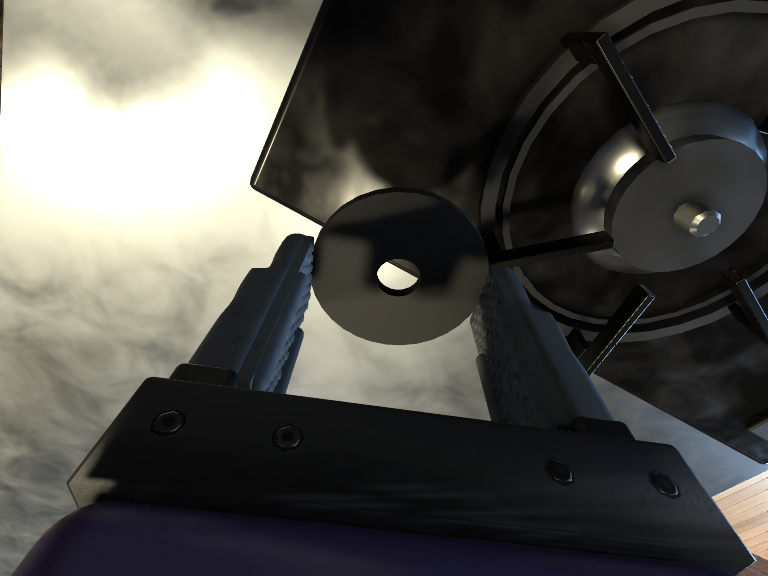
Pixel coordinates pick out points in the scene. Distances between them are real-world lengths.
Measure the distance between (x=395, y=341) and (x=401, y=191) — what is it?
0.07 metres

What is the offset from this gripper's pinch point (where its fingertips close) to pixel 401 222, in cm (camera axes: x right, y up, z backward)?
(0.1, 2.0, 1.9)

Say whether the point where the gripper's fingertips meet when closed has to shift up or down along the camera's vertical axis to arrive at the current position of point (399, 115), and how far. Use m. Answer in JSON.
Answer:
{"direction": "up", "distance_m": 0.086}

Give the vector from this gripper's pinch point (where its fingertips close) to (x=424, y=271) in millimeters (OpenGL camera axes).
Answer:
(10, 3, 8)

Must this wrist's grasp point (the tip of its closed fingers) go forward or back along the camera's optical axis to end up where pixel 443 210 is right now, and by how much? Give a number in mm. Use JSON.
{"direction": "back", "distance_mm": 21}

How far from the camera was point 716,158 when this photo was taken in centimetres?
18.4

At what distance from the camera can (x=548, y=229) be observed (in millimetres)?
231

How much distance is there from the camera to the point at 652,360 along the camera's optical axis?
0.28m

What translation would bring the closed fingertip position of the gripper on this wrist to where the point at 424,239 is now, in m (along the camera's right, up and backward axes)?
(0.010, 0.015, 0.015)

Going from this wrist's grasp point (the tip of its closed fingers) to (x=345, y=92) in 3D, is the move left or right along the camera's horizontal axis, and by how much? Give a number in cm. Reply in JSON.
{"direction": "left", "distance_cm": 2.4}

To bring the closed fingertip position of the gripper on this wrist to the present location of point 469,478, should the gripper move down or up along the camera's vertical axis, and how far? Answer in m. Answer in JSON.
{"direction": "down", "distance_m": 0.031}

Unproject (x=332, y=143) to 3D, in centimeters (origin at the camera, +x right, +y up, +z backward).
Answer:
(-2.8, 7.8, -20.8)

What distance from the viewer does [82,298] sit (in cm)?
28.8

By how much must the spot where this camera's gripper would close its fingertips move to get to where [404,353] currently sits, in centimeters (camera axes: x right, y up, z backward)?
(1.1, -5.5, -15.2)

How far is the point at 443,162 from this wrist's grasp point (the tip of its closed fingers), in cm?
9.2

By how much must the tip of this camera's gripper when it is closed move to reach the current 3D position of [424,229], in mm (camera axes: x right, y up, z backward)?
(9, 18, 17)

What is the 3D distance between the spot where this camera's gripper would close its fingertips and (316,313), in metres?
0.15

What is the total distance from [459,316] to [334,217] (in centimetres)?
6.4

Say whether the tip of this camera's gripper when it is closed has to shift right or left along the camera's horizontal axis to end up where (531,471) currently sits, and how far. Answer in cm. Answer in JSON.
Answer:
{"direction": "right", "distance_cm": 1.8}

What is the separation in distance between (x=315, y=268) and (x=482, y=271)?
0.206ft
